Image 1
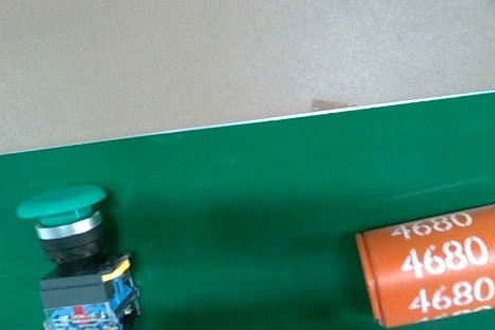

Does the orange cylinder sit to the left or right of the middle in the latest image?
right
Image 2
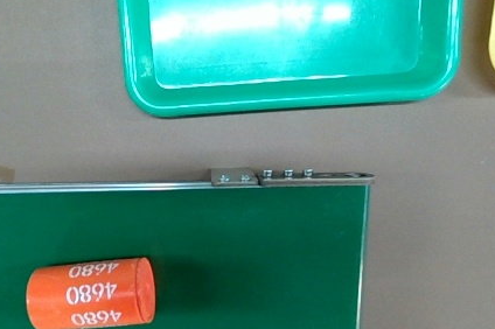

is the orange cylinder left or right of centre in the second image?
left
